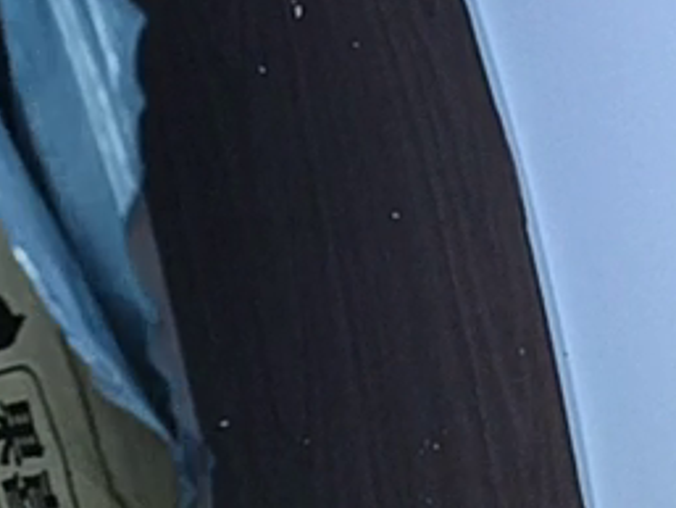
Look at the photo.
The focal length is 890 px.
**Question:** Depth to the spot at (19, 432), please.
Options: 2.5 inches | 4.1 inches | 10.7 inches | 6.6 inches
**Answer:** 4.1 inches

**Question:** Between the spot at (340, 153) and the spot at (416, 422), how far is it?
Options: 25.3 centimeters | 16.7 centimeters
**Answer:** 16.7 centimeters

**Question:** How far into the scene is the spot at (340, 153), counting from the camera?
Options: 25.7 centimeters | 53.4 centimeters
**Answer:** 53.4 centimeters

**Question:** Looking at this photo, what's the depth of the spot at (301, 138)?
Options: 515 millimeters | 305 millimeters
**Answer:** 515 millimeters

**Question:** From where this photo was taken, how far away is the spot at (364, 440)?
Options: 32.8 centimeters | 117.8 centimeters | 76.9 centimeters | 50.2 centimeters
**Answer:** 50.2 centimeters

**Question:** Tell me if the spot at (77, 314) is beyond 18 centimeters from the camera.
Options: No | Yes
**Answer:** No

